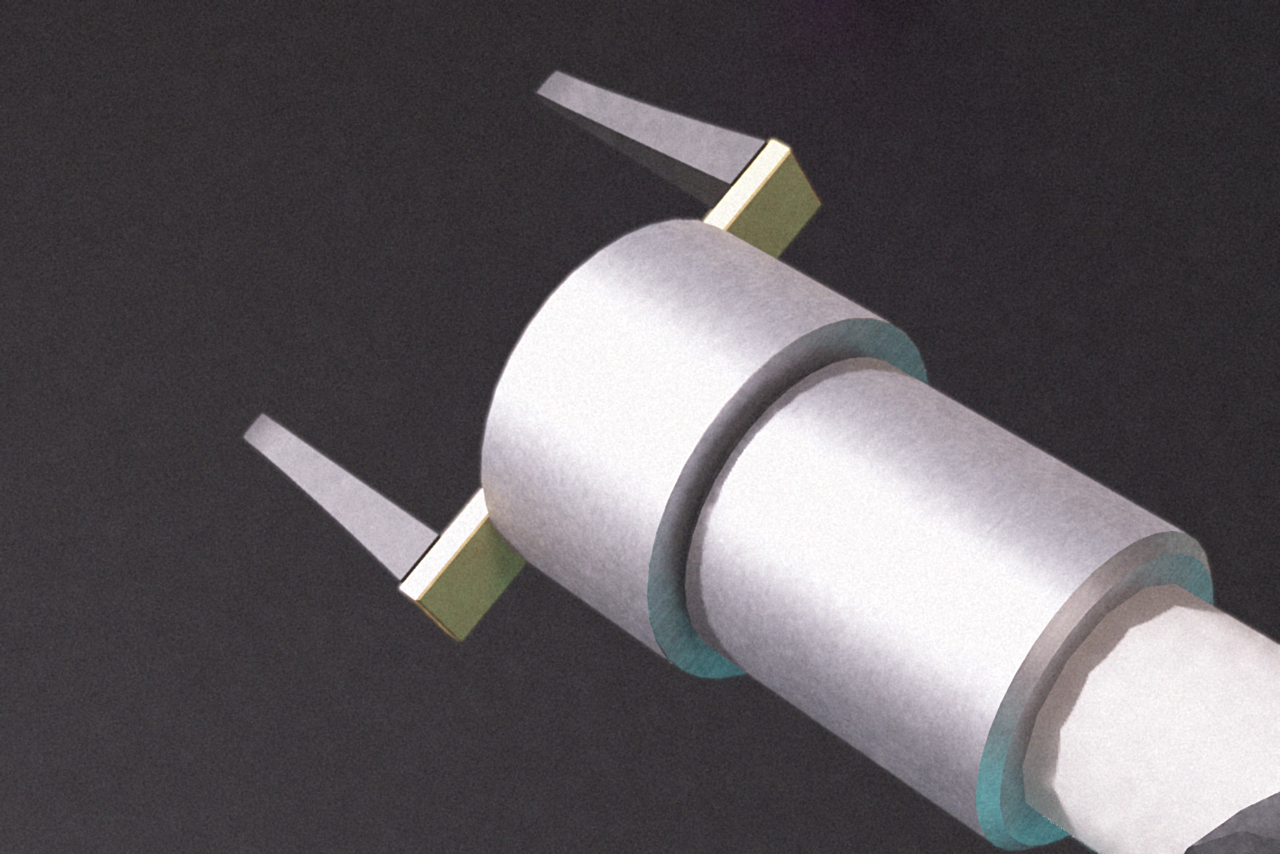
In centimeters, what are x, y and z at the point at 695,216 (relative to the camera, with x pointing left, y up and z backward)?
(-4.8, 18.2, -225.0)

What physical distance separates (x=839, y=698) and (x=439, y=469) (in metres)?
1.48

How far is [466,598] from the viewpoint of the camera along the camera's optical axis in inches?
21.40

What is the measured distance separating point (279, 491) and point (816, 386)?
1455 millimetres

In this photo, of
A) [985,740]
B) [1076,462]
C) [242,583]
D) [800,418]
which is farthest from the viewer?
[1076,462]

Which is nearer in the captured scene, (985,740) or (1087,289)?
(985,740)

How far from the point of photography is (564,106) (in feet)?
1.95

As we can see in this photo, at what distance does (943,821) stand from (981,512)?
48.25 inches

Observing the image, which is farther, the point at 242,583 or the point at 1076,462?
the point at 1076,462

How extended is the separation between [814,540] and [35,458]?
5.059 ft

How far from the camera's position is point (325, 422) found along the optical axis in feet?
6.53

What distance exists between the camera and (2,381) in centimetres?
202.1

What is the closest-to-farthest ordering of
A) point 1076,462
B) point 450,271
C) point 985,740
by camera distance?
1. point 985,740
2. point 1076,462
3. point 450,271

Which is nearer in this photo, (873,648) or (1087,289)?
(873,648)

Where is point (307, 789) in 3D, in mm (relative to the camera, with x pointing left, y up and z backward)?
(213, -233, -1669)

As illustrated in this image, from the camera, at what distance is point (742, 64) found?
97.43 inches

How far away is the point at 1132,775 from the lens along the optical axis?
1.461ft

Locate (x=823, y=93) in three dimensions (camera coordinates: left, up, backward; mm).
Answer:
(-172, 312, -2434)

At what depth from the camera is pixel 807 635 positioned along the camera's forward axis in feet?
1.58

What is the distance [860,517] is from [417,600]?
105 millimetres

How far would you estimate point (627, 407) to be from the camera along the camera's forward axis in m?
0.50

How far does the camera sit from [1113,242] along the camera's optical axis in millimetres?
2236

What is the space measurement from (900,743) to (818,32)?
2111mm
